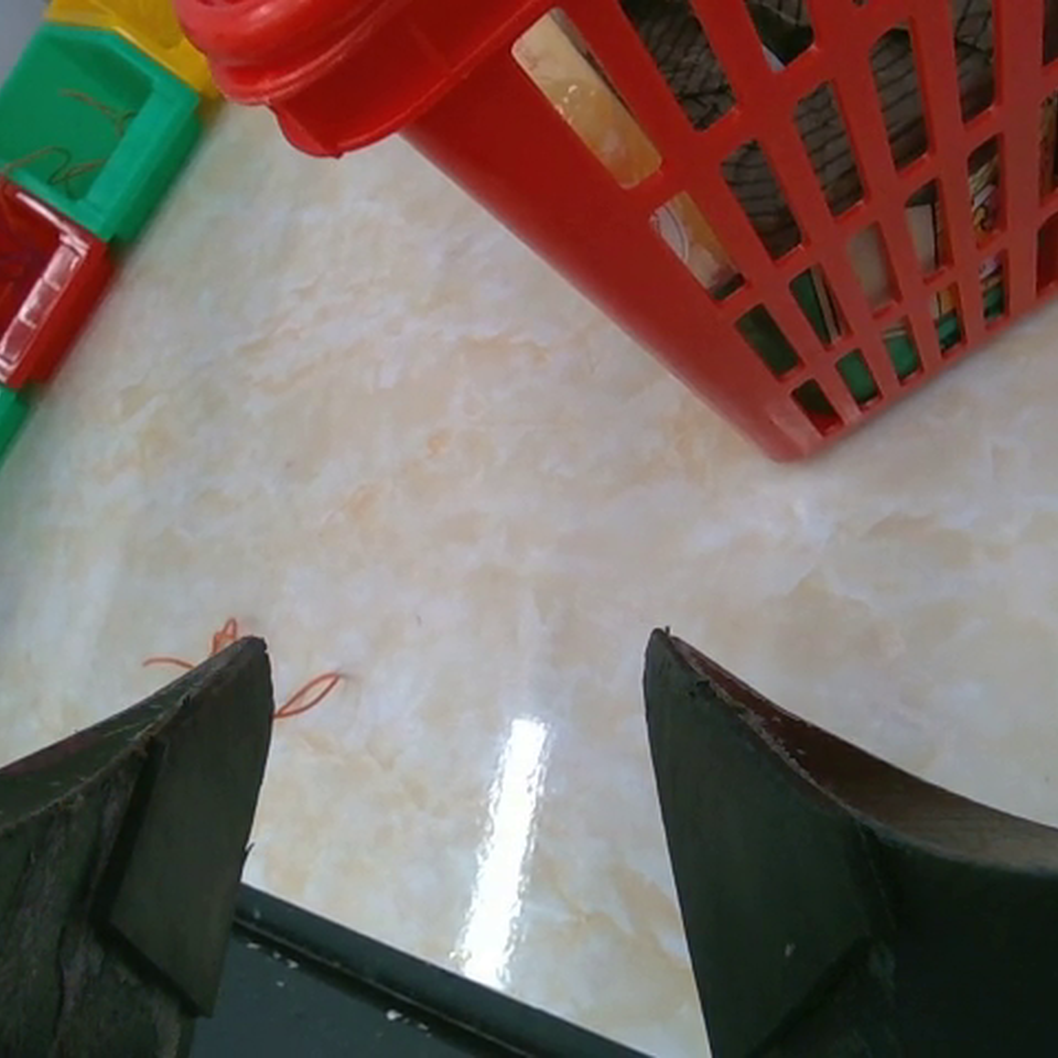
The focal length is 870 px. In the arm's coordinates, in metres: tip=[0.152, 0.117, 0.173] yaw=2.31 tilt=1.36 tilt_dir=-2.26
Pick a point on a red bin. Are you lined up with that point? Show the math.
Red bin: pixel (812, 197)
Going straight down, the gripper lands at: (746, 787)
Error right in the image: about 0.067 m
Error up in the image: about 0.094 m
Image right, in the arm's axes = (cos(yaw), sin(yaw)) = (cos(2.31), sin(2.31)) = (-0.674, 0.739)
Image up, in the arm's axes = (-sin(yaw), cos(yaw)) = (-0.739, -0.674)
Move = error right * image right + error up * image up = 0.067 * (-0.674, 0.739) + 0.094 * (-0.739, -0.674) = (-0.115, -0.014) m
Target = tip + move = (0.152, 0.117) + (-0.115, -0.014) = (0.037, 0.103) m
Length of the move = sqrt((-0.115)^2 + (-0.014)^2) = 0.116 m
Lined up (within 0.02 m)? 0.116 >= 0.02, so no
